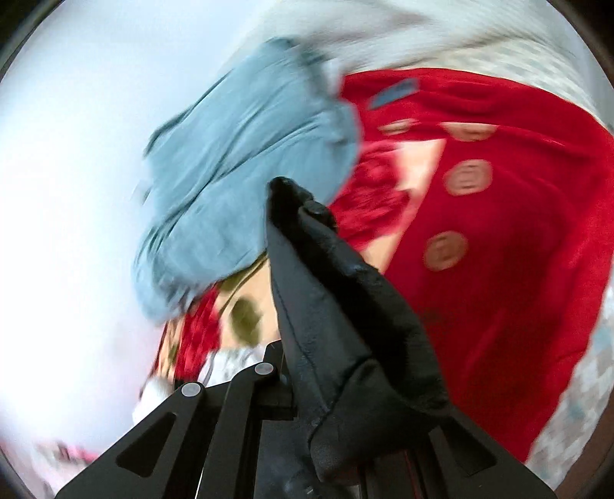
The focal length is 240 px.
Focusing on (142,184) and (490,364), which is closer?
(490,364)

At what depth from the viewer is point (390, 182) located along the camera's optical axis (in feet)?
1.30

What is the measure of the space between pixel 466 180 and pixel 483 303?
0.19 meters

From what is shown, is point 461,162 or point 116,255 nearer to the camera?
point 461,162

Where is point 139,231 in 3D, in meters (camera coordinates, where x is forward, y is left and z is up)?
(0.835, 0.694, 0.128)

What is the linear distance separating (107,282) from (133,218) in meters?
0.31

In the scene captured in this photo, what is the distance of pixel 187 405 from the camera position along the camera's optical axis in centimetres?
5.9

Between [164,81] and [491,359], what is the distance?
4.433 ft

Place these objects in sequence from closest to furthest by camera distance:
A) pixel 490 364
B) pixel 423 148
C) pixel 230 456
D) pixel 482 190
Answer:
1. pixel 230 456
2. pixel 490 364
3. pixel 482 190
4. pixel 423 148

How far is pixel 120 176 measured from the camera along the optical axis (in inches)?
28.62

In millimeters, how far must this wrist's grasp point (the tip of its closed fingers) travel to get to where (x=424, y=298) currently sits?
234

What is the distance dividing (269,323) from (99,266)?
3.063 feet

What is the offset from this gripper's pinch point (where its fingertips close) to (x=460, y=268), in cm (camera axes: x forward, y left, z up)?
(13.8, -21.1, 2.7)

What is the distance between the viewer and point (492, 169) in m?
0.26

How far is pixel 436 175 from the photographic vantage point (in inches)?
13.22

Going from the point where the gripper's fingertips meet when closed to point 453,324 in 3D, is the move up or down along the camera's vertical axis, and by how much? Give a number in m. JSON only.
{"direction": "down", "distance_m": 0.044}

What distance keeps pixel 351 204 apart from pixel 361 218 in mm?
46

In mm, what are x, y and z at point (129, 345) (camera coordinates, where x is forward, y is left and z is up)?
(880, 845, -412)

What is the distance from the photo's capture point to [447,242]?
0.959 feet

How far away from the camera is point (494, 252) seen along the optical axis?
0.23 metres

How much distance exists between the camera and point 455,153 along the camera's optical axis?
0.32 metres

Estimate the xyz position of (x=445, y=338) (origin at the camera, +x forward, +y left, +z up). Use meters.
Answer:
(0.251, -0.183, -0.098)

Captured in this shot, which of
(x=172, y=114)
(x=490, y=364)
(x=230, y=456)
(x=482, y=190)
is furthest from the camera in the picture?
(x=172, y=114)

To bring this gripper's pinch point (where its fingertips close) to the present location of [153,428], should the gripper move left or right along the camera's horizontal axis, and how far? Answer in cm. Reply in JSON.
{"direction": "left", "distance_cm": 4.6}

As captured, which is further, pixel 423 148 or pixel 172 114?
pixel 172 114

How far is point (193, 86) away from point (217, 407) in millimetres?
1201

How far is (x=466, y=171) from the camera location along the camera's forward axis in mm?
294
